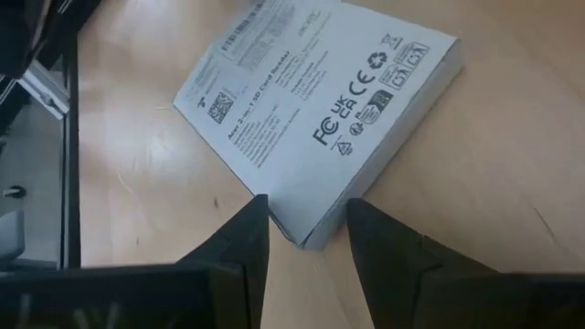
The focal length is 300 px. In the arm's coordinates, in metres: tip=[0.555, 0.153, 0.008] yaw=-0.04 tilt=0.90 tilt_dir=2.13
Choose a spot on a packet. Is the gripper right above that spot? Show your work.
Packet: at (307, 239)
Where the gripper would land: (319, 214)
Error right in the picture ≈ -0.002 m
Error up in the picture ≈ -0.010 m
Picture right, in the arm's axes = (cos(yaw), sin(yaw)) = (cos(-0.04), sin(-0.04)) = (0.999, -0.040)
Picture up, in the arm's axes = (-sin(yaw), cos(yaw)) = (0.040, 0.999)
Move = error right × picture right + error up × picture up = -0.002 × (0.999, -0.040) + (-0.010) × (0.040, 0.999) = (-0.002, -0.010) m
New position = tip + move = (0.555, 0.153) + (-0.002, -0.010) = (0.553, 0.143) m
Length of the move = √((-0.002)² + (-0.010)²) = 0.010 m
Lined up (within 0.02 m)? 0.010 < 0.02, so yes
